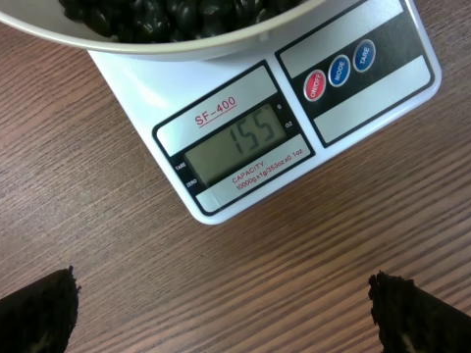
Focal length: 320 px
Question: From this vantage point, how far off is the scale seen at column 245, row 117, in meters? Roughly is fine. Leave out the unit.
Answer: 0.16

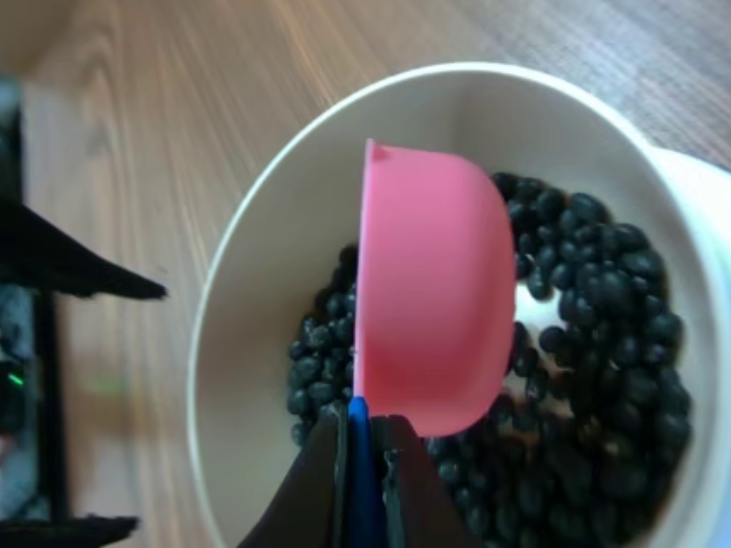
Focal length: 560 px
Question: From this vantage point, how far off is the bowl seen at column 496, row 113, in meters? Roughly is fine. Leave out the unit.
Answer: 0.18

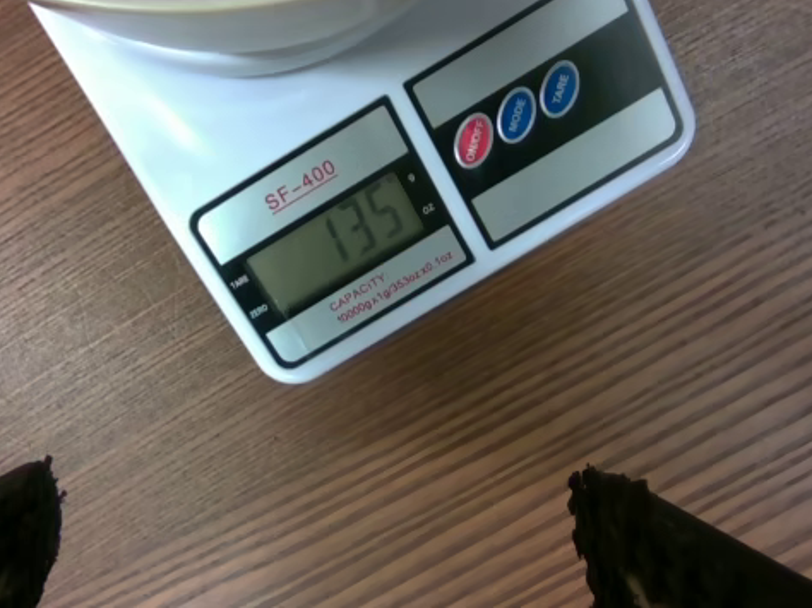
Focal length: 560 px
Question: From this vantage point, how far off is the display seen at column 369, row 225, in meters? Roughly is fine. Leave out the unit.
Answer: 0.16

